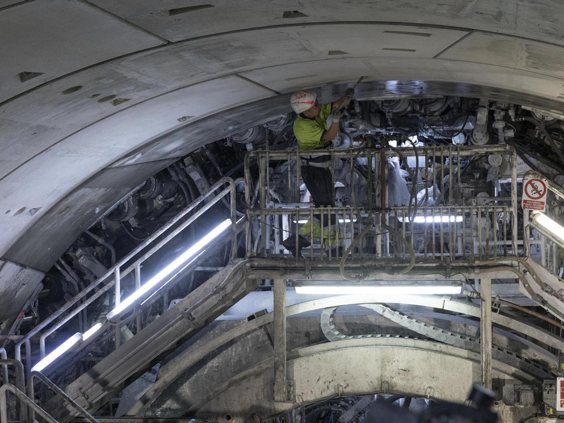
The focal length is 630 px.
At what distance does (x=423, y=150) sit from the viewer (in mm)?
6382

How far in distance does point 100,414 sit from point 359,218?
241 inches

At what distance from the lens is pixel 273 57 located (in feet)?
17.7

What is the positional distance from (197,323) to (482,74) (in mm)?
3905

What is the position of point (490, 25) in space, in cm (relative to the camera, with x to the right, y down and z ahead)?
(129, -115, 389)

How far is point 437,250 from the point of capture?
8.74m

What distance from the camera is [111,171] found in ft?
26.4

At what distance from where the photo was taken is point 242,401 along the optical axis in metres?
7.60

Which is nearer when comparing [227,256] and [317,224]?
[317,224]

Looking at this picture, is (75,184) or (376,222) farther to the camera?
(75,184)

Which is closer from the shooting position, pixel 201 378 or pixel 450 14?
pixel 450 14

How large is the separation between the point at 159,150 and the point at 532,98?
15.5ft

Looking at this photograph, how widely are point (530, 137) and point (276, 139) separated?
391cm

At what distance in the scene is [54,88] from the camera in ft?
15.5

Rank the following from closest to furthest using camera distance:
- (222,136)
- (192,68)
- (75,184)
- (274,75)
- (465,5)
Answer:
(465,5), (192,68), (274,75), (75,184), (222,136)

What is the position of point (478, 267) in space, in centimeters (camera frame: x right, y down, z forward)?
(193, 56, 619)

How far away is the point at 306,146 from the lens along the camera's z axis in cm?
696

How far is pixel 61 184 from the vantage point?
7278 mm

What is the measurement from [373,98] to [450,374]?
3.76 m

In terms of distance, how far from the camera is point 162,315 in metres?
7.12

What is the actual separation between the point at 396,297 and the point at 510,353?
1.66m

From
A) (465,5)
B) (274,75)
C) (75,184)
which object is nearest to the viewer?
(465,5)

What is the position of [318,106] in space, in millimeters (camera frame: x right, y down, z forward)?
(400, -1157, 6896)
